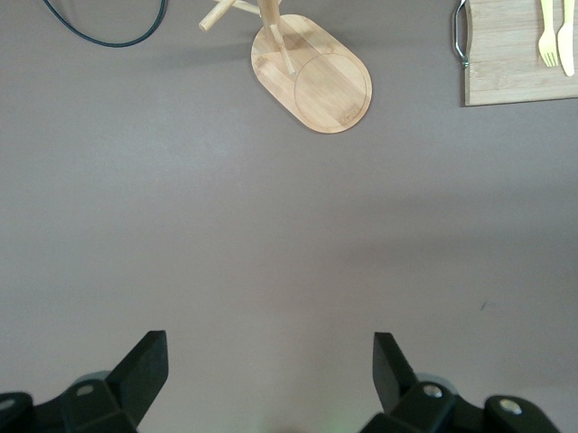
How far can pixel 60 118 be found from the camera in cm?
59.8

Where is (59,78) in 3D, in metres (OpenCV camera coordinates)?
(-0.394, -0.242, 0.588)

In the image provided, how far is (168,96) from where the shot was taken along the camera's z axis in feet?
1.94

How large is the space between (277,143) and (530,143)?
1.426 feet

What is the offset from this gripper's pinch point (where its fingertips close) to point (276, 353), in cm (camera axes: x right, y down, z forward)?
(-1.8, 18.8, 49.4)

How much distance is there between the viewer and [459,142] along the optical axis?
597mm

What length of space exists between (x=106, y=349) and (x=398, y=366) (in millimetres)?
696

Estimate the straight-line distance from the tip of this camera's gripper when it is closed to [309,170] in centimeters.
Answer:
46.9

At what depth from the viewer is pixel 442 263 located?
2.065 ft

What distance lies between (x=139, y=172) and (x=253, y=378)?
435mm

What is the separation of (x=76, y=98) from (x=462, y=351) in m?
0.83

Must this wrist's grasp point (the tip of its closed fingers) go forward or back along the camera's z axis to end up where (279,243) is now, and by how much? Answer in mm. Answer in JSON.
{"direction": "forward", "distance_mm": 462}

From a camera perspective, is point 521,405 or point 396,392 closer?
point 521,405

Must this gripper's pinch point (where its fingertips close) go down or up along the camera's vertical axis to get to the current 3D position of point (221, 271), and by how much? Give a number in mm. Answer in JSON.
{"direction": "down", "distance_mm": 30}

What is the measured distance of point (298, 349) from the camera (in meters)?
0.66

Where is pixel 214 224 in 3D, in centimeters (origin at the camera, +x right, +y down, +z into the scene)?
(-13.7, 0.7, 62.3)

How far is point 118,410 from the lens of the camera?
0.297 feet

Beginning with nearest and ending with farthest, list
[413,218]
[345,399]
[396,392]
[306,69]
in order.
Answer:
[396,392] → [306,69] → [413,218] → [345,399]

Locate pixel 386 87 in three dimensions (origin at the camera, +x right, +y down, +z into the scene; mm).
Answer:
(160, -224, 585)

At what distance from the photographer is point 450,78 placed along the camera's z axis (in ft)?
1.91

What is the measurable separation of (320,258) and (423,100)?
12.71 inches

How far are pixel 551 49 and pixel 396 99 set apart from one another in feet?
0.81

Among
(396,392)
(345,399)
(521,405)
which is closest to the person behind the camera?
(521,405)

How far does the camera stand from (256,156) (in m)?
0.60

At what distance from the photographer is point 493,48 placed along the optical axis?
21.95 inches

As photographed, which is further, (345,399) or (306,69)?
(345,399)
